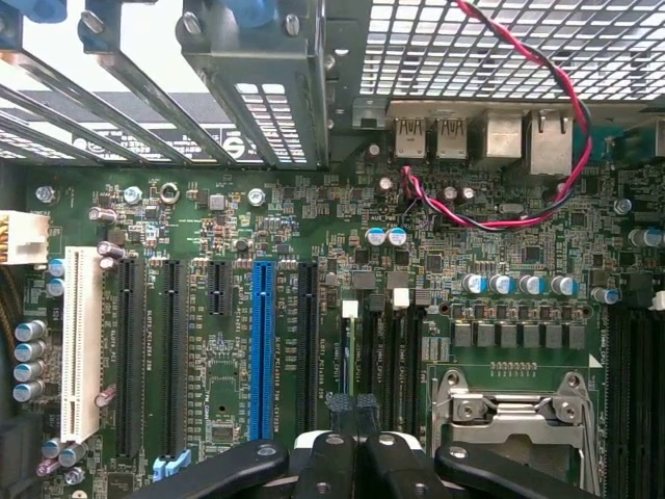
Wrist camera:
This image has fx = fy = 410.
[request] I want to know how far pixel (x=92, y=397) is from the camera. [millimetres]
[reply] Roughly 183 mm
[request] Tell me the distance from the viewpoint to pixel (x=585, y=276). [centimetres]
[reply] Roughly 19.0 cm
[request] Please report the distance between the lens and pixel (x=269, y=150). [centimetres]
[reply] Roughly 15.8 cm
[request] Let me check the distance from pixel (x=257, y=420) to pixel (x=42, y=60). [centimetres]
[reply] Roughly 15.3 cm
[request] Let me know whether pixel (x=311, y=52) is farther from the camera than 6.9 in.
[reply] No
